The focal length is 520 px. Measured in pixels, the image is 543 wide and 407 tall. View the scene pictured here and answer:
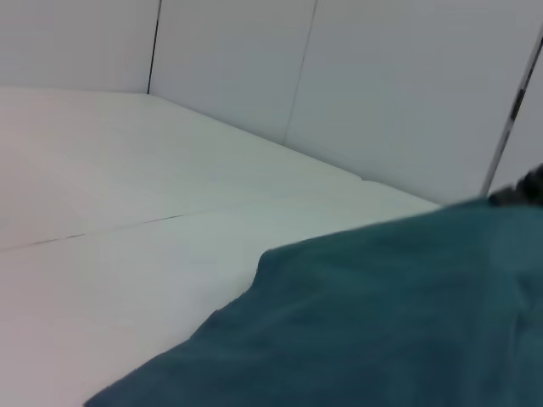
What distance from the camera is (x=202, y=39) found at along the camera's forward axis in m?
1.09

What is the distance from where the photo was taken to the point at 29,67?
0.95 metres

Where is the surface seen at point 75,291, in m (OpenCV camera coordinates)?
(-0.137, 0.060, 0.373)

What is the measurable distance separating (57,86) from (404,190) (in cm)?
68.0

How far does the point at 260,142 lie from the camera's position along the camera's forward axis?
0.99 metres

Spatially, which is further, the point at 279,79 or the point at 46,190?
the point at 279,79

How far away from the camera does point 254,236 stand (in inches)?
21.54

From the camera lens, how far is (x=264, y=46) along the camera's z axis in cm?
101.0

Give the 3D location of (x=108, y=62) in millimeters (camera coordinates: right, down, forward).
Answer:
(-326, -300, 1076)

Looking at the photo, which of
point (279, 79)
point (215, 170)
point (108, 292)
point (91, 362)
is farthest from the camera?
point (279, 79)

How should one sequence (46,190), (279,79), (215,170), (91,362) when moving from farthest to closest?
(279,79), (215,170), (46,190), (91,362)

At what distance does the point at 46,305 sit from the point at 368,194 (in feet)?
1.87

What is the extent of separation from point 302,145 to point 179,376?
75.6cm

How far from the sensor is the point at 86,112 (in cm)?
89.2

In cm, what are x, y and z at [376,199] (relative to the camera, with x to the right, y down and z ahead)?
(17.0, -1.2, 80.2)

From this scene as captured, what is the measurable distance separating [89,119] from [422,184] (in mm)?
560

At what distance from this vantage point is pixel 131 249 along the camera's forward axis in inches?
17.90

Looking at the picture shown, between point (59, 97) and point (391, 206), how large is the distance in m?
0.62

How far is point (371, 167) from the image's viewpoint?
923 millimetres

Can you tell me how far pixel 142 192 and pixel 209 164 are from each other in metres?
0.19

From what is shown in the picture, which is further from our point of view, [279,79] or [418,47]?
[279,79]

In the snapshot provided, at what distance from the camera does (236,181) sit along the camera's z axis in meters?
0.72

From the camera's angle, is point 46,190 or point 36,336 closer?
point 36,336
